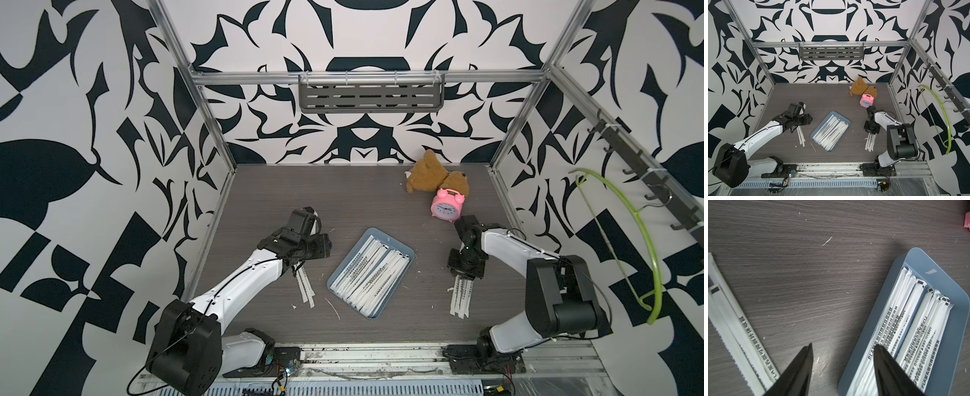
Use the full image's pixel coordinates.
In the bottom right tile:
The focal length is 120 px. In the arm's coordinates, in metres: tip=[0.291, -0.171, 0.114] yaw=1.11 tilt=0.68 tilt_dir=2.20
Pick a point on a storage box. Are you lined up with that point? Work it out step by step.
Storage box: pixel (929, 261)
Where the gripper would land if lowered vertically: (817, 328)
Error right in the image: about 0.187 m
Error up in the image: about 0.102 m
Image right, in the arm's axes = (cos(yaw), sin(yaw)) = (cos(1.11), sin(1.11)) = (0.445, 0.896)
Image up, in the arm's axes = (-sin(yaw), cos(yaw)) = (-0.896, 0.445)
Move = error right * image right + error up * image up = 0.187 * (0.445, 0.896) + 0.102 * (-0.896, 0.445) = (-0.008, 0.213) m
Goal = tip + move = (0.291, -0.171) + (-0.008, 0.213) = (0.283, 0.042) m
Length of the move = sqrt((-0.008)^2 + 0.213^2) = 0.213 m
Lined up (within 0.02 m)? 0.213 >= 0.02, so no
